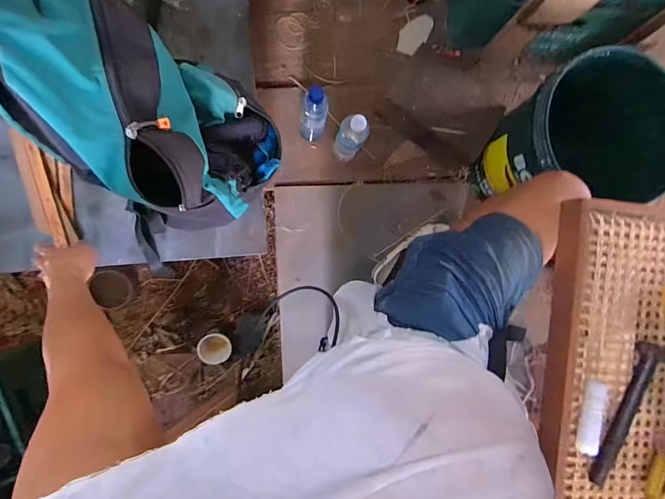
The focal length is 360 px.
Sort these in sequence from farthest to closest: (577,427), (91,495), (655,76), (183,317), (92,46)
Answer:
(183,317), (655,76), (577,427), (92,46), (91,495)

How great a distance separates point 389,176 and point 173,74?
600 mm

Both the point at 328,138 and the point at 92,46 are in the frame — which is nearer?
the point at 92,46

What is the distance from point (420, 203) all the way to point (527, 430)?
2.204 feet

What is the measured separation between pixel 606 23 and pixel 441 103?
1.469 ft

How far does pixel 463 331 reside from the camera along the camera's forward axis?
0.488m

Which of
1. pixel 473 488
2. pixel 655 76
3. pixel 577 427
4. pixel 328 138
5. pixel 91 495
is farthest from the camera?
pixel 328 138

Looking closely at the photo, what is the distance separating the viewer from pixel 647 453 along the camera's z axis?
1.788 ft

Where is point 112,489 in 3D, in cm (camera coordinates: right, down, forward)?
(-10.8, 11.7, 17.7)

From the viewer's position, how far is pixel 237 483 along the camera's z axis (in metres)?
0.190

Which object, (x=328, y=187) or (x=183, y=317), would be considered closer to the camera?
(x=328, y=187)

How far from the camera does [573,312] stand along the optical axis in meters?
0.524

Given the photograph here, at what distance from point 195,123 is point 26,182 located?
398mm

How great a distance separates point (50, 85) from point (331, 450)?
0.464 meters

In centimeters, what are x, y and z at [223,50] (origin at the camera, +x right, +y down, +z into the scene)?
(-21.2, -38.7, 70.0)

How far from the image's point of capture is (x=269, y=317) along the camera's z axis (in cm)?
114.8

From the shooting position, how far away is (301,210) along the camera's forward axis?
922 millimetres

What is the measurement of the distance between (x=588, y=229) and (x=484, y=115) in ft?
1.430

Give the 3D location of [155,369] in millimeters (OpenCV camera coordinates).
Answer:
(-561, 382, 1145)

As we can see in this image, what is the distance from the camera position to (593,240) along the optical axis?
528mm

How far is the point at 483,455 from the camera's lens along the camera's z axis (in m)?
0.293

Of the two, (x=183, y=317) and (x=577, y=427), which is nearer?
(x=577, y=427)

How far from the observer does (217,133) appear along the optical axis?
58.8 centimetres
